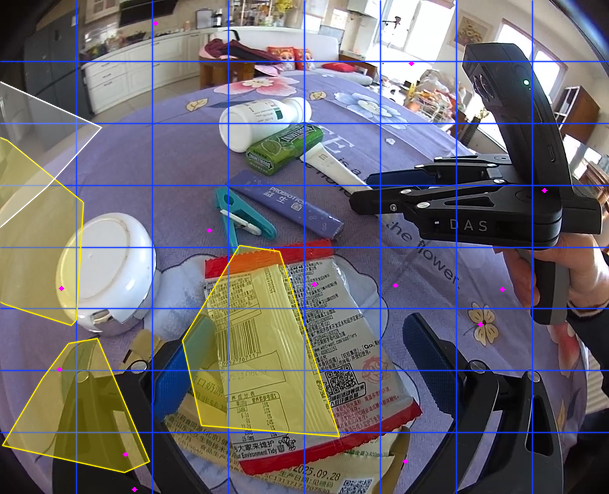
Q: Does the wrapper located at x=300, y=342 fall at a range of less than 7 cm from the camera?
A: no
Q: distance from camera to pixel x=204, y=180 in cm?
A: 16.7
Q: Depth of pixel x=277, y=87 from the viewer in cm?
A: 32.0
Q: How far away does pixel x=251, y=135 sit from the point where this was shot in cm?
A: 17.0
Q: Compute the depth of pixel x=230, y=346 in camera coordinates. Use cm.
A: 9.7
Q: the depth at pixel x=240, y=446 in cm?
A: 6.2
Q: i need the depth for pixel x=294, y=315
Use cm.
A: 10.6
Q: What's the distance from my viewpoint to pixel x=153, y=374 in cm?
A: 6.1
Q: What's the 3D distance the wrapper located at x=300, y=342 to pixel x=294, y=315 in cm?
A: 1.4
